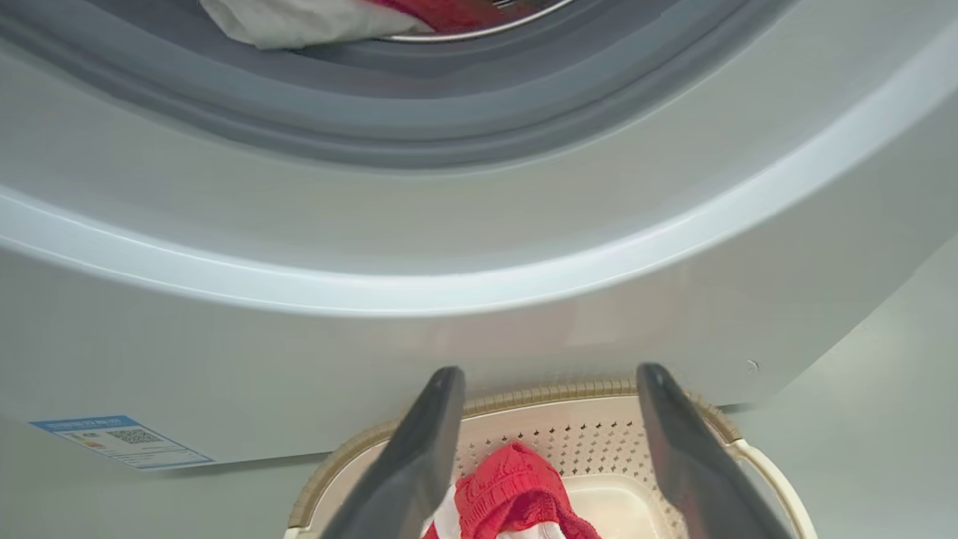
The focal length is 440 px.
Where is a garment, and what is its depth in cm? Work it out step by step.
Location: (302, 23)
Edges: (211, 16), (411, 16)
Size in the image = 411 - 211 = 200 px
Physical size: about 5.8 cm
Depth = focal length * physical size / size in the image = 440 * 5.8 / 200 = 12.8 cm
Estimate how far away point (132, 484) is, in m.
0.31
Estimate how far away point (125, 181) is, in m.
0.16
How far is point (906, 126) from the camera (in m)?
0.16
